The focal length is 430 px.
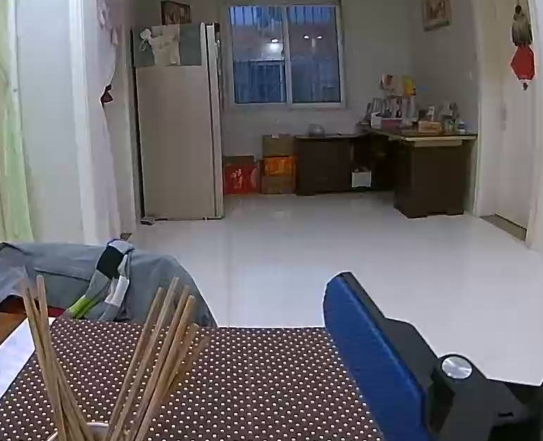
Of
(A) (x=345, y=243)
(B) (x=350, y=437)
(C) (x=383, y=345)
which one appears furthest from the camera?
(A) (x=345, y=243)

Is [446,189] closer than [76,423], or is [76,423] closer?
[76,423]

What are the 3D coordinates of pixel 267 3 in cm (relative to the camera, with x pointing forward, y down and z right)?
(401.9, -216.2, 4.1)

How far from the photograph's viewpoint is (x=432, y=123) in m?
3.869

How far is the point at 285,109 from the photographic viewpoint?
426.9 centimetres

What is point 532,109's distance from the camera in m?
2.783

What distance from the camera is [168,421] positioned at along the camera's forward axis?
0.445 metres

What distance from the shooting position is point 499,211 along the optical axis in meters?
3.377

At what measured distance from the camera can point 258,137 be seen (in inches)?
168.22

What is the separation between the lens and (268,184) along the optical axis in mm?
4329

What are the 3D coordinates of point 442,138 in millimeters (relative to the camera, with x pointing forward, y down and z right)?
(3525, -641, 1511)

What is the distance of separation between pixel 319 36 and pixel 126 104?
223.9 cm

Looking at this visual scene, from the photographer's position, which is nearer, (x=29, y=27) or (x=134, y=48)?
(x=29, y=27)

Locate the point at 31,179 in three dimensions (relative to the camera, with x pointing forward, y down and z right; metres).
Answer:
(1.988, -0.194, -1.225)

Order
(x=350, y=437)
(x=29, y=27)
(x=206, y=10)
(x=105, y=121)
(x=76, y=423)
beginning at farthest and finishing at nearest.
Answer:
(x=206, y=10) → (x=105, y=121) → (x=29, y=27) → (x=350, y=437) → (x=76, y=423)

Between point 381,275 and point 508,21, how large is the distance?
221.7 centimetres

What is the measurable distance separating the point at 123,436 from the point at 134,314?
46.5 centimetres

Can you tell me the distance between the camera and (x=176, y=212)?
3.474 meters

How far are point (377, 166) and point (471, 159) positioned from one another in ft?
3.500

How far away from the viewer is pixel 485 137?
3.328m

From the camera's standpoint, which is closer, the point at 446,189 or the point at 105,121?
the point at 105,121

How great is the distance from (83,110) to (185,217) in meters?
1.623

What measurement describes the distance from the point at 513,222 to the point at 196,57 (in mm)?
3000
